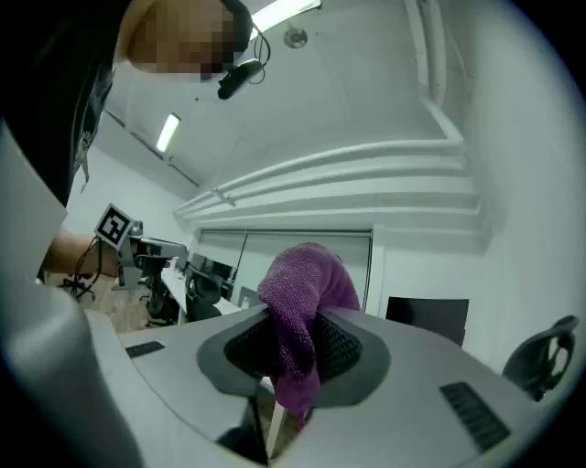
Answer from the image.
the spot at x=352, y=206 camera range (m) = 1.29
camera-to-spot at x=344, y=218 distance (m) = 1.24
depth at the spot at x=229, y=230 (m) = 2.37
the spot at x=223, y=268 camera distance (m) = 2.09
